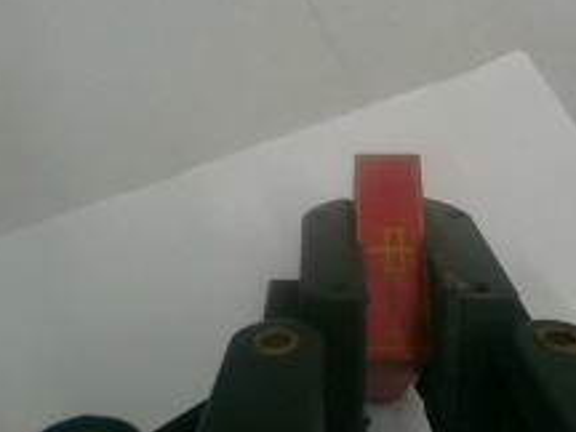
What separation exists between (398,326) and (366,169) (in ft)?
0.09

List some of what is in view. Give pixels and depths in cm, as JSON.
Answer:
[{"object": "slim red block", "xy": [393, 249], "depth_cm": 8.9}]

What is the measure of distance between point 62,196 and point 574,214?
0.12 meters

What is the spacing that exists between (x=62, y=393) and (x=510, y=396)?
0.313ft

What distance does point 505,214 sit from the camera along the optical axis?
5.11 inches

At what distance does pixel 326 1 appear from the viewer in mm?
166

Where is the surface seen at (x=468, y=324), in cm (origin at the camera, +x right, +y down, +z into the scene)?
(2.3, 1.4, 7.3)

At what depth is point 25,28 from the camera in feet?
0.58

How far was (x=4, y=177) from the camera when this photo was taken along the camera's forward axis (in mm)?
154

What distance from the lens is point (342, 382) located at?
7.7 centimetres

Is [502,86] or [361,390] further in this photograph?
[502,86]

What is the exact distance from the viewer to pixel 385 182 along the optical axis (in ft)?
0.31

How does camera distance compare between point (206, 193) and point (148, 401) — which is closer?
point (148, 401)

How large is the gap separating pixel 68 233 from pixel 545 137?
118 mm

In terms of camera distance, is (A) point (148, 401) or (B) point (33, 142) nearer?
(A) point (148, 401)

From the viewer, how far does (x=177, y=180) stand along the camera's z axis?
14.6 centimetres

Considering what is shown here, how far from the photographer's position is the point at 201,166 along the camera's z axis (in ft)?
0.48

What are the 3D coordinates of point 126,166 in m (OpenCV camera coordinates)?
(-0.041, -0.013, 0.151)
